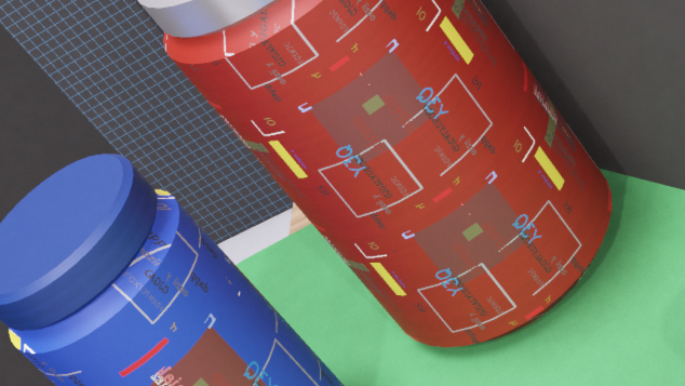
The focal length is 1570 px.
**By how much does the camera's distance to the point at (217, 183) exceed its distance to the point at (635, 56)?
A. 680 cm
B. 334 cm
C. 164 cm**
C. 164 cm

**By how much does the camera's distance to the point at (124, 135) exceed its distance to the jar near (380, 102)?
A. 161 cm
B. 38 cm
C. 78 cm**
A. 161 cm

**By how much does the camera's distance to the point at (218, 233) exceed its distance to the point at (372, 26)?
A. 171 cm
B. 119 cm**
A. 171 cm

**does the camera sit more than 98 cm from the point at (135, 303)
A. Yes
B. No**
B. No

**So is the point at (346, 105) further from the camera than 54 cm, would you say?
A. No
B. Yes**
A. No

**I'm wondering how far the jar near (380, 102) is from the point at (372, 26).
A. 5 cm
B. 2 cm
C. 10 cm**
B. 2 cm

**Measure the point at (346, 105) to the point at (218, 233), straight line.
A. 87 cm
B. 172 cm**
B. 172 cm

